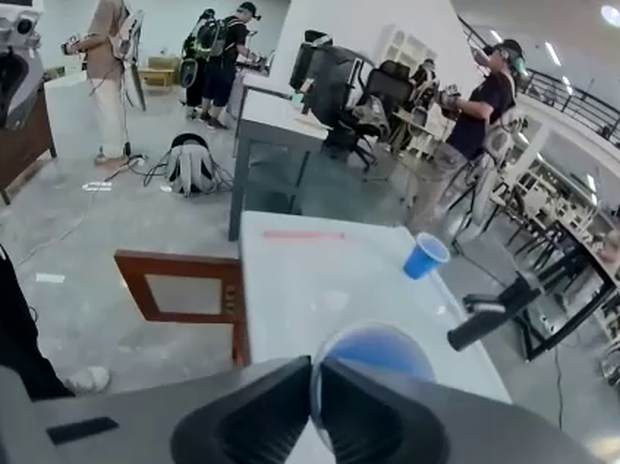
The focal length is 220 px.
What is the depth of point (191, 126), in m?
2.29
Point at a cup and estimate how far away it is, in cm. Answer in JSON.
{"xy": [428, 253], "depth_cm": 38.3}
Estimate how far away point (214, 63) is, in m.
2.14
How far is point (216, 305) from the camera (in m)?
0.55
